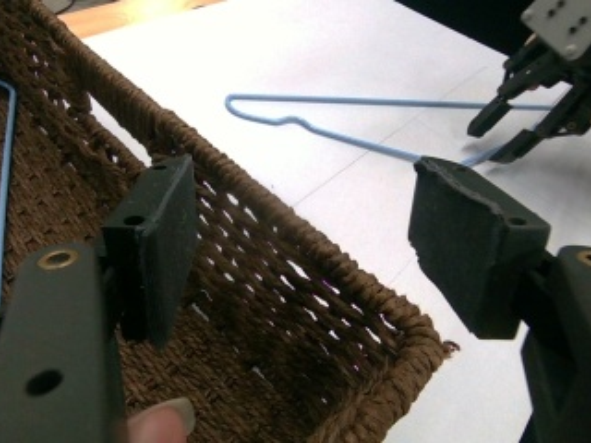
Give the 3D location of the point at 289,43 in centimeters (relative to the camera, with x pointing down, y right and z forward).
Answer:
(-21.1, -0.8, 47.3)

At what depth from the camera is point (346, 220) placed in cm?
31.1

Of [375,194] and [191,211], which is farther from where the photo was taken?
[375,194]

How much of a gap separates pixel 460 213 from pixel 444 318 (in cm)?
19.9

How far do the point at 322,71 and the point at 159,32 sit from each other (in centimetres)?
18.5

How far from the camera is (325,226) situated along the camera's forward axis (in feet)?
0.995

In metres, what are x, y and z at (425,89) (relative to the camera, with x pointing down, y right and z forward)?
(-0.150, 0.147, 0.459)

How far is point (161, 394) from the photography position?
0.668ft

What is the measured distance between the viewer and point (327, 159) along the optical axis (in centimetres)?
35.3

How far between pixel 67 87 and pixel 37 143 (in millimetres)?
92

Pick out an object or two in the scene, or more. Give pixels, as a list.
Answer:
- hanger (331, 102)

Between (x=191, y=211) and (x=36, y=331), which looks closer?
(x=36, y=331)

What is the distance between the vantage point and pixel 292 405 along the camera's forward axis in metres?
0.213

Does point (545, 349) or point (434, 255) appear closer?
point (545, 349)

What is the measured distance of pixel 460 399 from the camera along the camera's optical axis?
237 mm

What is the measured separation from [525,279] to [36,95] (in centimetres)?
32.4

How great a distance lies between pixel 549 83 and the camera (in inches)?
13.78

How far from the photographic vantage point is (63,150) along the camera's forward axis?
295mm
